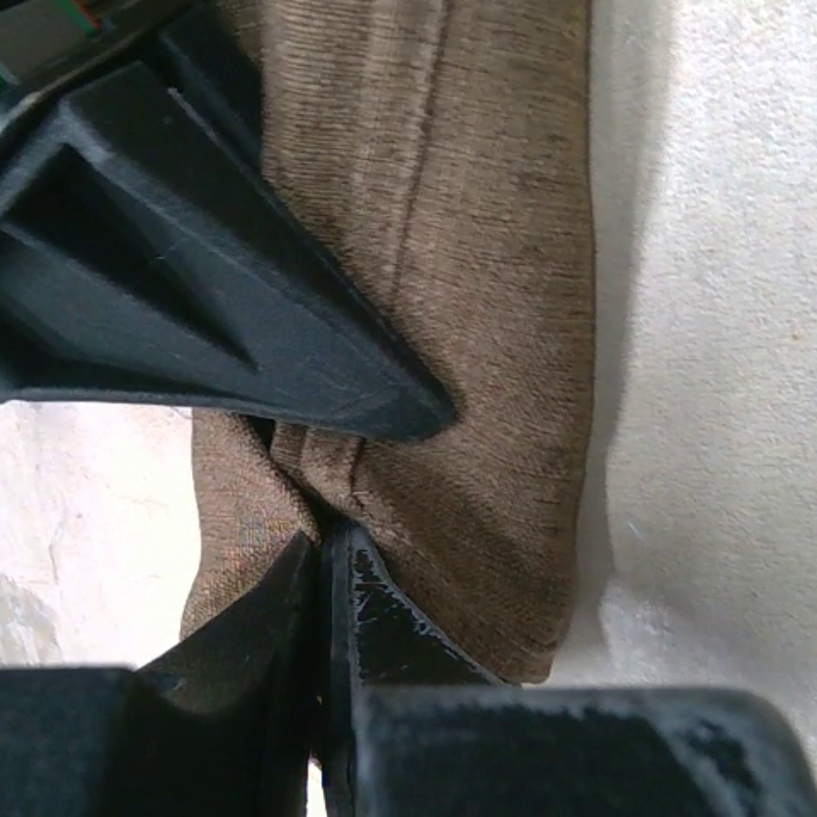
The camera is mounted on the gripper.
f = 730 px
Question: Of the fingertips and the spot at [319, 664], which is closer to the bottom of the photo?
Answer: the spot at [319, 664]

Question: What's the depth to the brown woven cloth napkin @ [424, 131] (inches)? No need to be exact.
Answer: 4

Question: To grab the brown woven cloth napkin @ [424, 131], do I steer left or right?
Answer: right

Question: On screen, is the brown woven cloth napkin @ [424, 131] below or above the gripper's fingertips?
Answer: above

